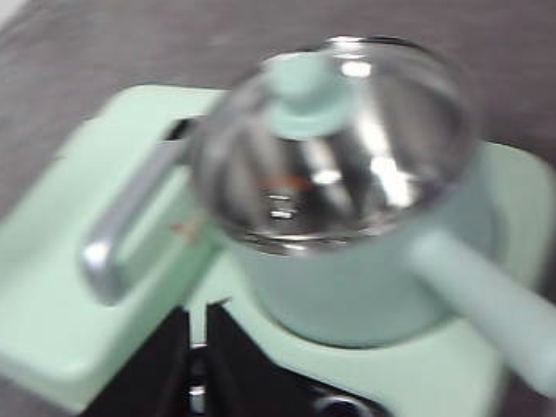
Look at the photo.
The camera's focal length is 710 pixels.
- Determine how far the end effector tips are from the lid at pixel (340,142).
- It's 0.262m.
